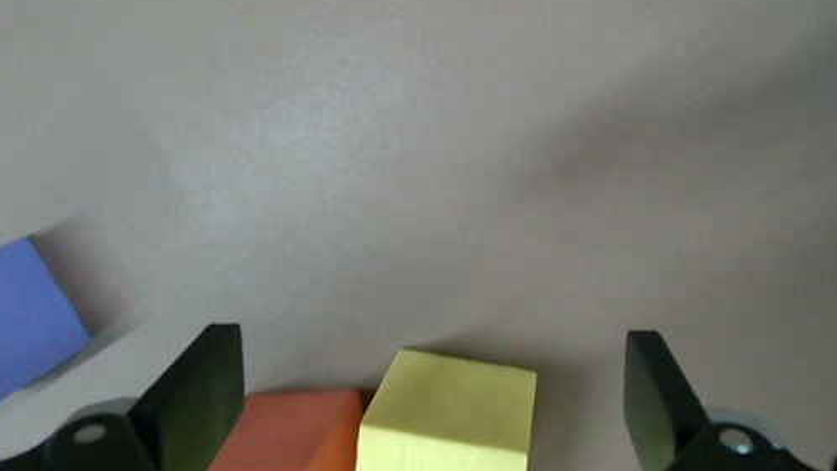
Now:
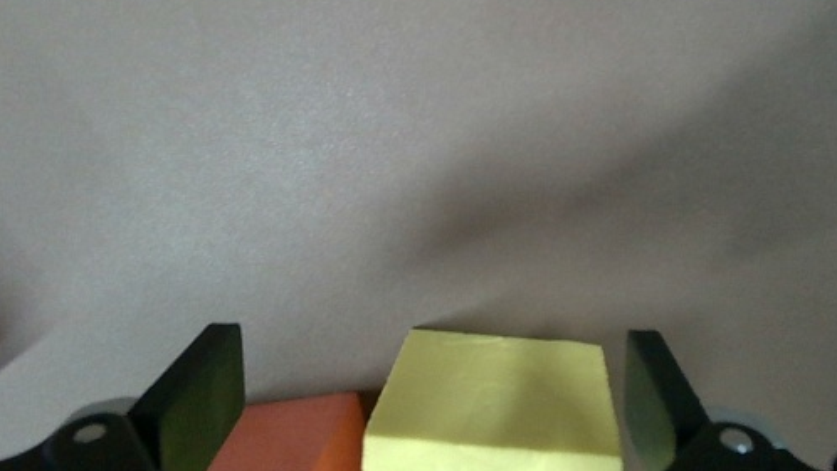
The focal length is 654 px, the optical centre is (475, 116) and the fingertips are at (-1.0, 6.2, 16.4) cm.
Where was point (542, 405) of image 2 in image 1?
[487, 415]
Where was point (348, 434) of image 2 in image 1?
[350, 422]
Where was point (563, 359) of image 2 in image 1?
[507, 379]
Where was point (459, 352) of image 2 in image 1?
[433, 369]
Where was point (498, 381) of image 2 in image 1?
[458, 391]
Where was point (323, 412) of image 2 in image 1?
[332, 405]
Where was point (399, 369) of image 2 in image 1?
[389, 378]
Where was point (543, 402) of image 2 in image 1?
[488, 413]
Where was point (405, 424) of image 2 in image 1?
[390, 420]
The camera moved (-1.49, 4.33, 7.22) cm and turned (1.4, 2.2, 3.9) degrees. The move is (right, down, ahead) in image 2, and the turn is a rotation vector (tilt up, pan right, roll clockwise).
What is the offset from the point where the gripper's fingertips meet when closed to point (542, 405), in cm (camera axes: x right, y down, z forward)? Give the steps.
In image 1: (487, 415)
Lens distortion: small
Corrected for the turn = (487, 415) rotated by (-1.4, -2.2, -3.9) degrees = (483, 434)
Parallax in x = 483 - 542 = -59 px
Pixels from centre = 483 - 475 = 8 px
Depth = (focal length × move right - pixels from centre × move ahead) / parallax = (654 × (-1.49) - 8 × 7.22) / (-59) = (-974.46 - 57.76) / (-59) = -1032.22 / (-59) = 17.5 cm
Right of the camera = (x - centre x) × depth / focal length = (542 - 475) × 17.5 / 654 = 1.8 cm
Down from the camera = (y - centre y) × depth / focal length = (405 - 116) × 17.5 / 654 = 7.7 cm
Offset = (right, down, depth) - fingertips = (1.8, 7.7, 17.5) - (-1.0, 6.2, 16.4) = (2.8, 1.5, 1.1) cm
Between the fingers? maybe
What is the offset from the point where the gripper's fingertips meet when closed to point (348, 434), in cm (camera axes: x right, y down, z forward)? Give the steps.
In image 1: (350, 422)
Lens distortion: small
Corrected for the turn = (350, 422) rotated by (-1.4, -2.2, -3.9) degrees = (344, 453)
Parallax in y = 453 - 434 = 19 px
Pixels from centre = 453 - 116 = 337 px
Depth = (focal length × move down - pixels from centre × move ahead) / parallax = (654 × 4.33 - 337 × 7.22) / 19 = (2831.82 - 2433.14) / 19 = 398.68 / 19 = 21.0 cm
Right of the camera = (x - centre x) × depth / focal length = (348 - 475) × 21.0 / 654 = -4.1 cm
Down from the camera = (y - centre y) × depth / focal length = (434 - 116) × 21.0 / 654 = 10.2 cm
Offset = (right, down, depth) - fingertips = (-4.1, 10.2, 21.0) - (-1.0, 6.2, 16.4) = (-3.1, 4.0, 4.6) cm
Between the fingers? no
